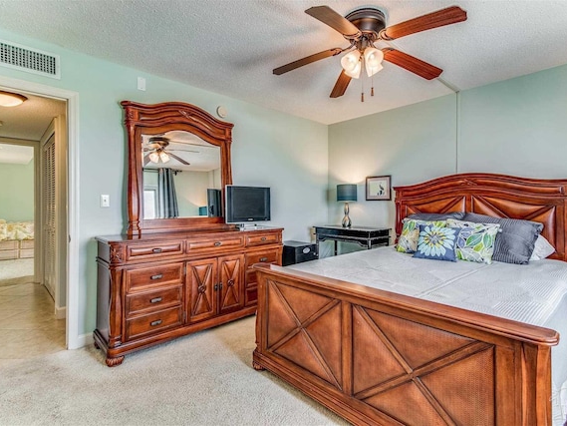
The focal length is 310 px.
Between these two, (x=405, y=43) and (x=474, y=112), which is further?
(x=474, y=112)

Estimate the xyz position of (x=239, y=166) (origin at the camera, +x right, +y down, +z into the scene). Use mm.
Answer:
(-531, -572, 3820)

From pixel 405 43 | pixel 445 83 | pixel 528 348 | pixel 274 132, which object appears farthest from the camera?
pixel 274 132

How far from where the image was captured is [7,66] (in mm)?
2386

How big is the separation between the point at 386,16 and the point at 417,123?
2.04 m

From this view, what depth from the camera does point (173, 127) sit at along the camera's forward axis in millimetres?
3201

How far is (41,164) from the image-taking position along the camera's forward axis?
475cm

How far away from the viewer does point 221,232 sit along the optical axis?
3080 mm

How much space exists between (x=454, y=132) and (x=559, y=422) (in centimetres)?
306

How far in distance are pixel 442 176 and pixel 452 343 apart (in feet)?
9.27

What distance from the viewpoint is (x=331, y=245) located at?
16.0 feet

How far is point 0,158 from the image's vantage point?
7413 millimetres

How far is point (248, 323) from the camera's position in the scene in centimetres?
319

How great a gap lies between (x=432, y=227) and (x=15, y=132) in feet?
18.2

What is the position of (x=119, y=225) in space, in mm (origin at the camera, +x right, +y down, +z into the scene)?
(-1520, 121, 2934)

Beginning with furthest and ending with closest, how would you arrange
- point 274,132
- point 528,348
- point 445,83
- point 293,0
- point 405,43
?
point 274,132 → point 445,83 → point 405,43 → point 293,0 → point 528,348

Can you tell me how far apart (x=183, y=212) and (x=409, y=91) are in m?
2.83

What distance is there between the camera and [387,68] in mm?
2903

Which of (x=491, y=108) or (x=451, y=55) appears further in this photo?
(x=491, y=108)

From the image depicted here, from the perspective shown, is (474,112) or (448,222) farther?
(474,112)

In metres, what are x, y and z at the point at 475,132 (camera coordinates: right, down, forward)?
(2.14, -0.90, 3.38)

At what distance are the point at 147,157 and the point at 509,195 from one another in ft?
11.7

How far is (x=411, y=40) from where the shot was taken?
2427 mm
